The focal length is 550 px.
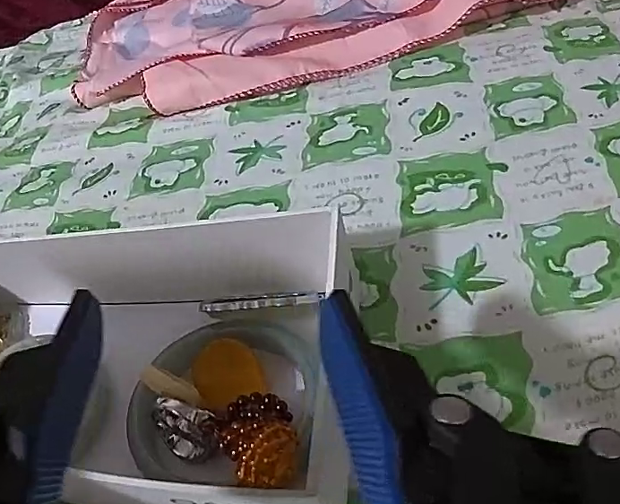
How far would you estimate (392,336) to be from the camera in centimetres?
19.2

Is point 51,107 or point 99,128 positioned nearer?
point 99,128

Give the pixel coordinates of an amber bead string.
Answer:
(260, 438)

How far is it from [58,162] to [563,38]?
0.319m

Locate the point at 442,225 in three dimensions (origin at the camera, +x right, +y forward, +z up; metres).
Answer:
(0.053, 0.218, 0.009)

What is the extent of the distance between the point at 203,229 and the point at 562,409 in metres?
0.134

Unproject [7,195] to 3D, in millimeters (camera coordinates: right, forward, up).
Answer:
(-190, 310, 32)

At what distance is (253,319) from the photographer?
0.200m

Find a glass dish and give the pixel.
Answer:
(152, 412)

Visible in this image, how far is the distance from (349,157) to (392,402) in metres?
0.184

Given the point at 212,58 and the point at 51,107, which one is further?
the point at 51,107

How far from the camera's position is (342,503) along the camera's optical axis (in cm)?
14.8

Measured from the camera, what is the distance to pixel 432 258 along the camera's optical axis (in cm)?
20.9

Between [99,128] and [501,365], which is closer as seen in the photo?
[501,365]

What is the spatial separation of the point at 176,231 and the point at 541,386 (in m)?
0.134

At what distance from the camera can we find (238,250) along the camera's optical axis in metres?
0.193

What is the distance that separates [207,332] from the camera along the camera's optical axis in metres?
0.198

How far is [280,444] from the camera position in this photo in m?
0.142

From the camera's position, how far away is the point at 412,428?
82 millimetres
